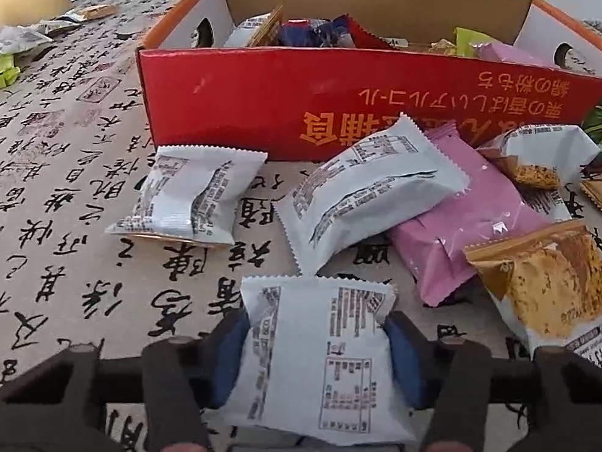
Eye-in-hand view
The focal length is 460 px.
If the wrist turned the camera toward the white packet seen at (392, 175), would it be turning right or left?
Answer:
right
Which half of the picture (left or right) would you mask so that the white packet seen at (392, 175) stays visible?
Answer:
left
